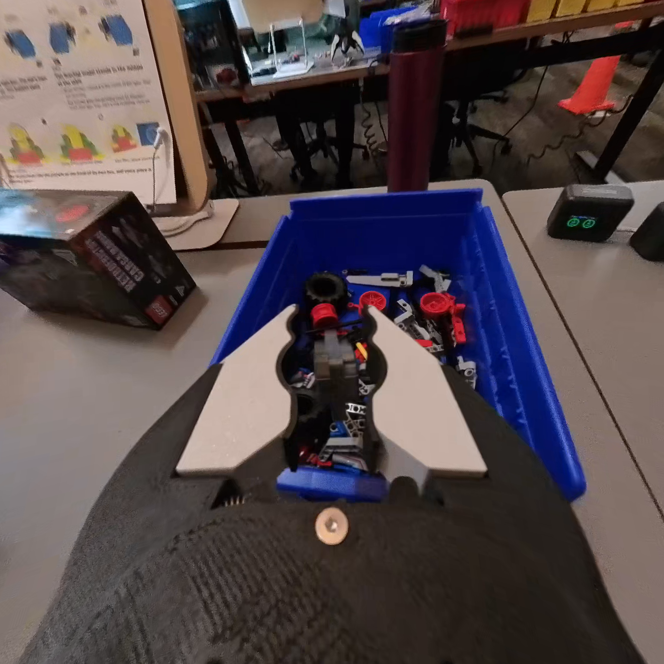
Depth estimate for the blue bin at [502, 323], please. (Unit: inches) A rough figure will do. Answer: 8
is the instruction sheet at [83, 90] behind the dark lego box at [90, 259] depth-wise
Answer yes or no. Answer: yes
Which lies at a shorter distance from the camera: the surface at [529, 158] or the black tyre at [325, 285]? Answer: black tyre at [325, 285]
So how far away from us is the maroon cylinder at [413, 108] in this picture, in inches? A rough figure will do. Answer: 13
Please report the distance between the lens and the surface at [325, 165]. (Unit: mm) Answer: 2236
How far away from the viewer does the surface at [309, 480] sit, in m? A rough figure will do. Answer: 0.19
